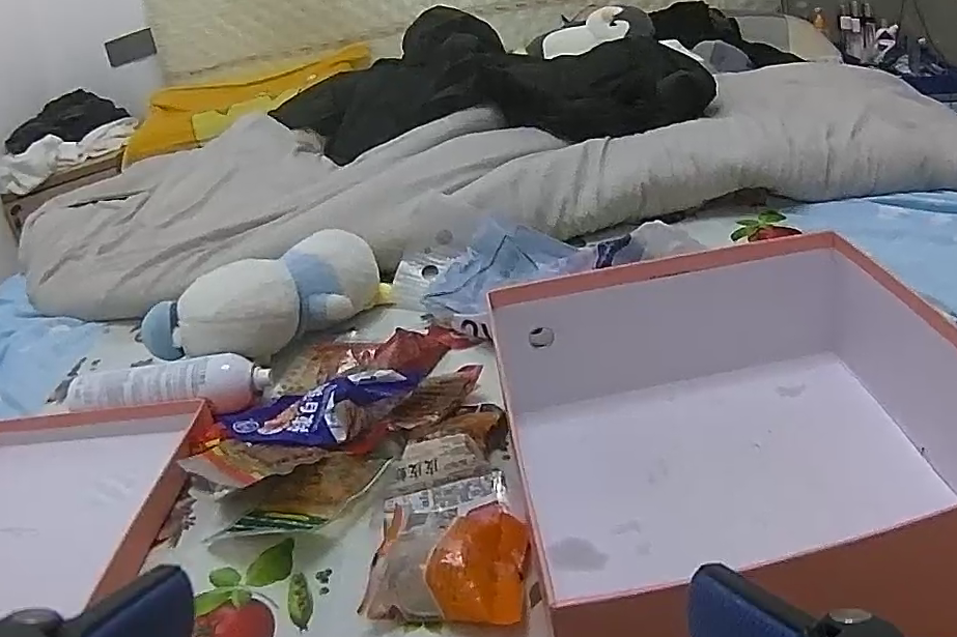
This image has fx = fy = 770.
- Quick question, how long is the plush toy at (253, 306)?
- 27 cm
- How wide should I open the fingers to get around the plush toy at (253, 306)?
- 10 cm
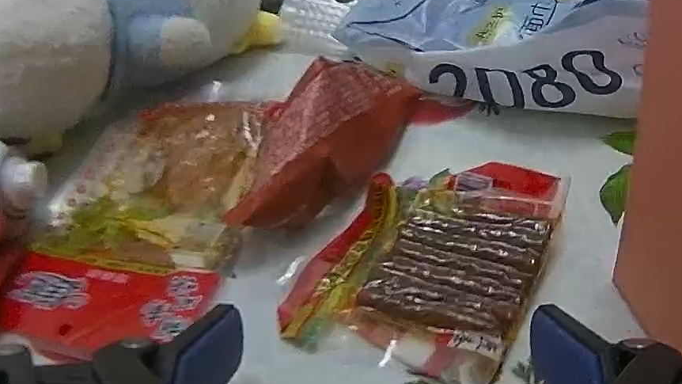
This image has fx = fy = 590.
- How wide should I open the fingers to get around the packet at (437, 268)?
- 8 cm
